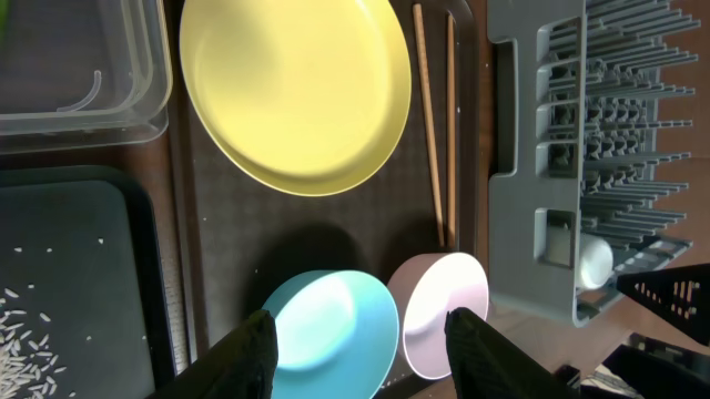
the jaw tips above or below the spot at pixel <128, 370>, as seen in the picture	Above
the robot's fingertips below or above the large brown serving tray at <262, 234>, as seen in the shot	Below
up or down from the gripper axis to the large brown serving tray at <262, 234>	Down
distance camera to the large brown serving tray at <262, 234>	269 mm
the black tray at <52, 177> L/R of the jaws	Left
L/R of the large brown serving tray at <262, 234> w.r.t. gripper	Left
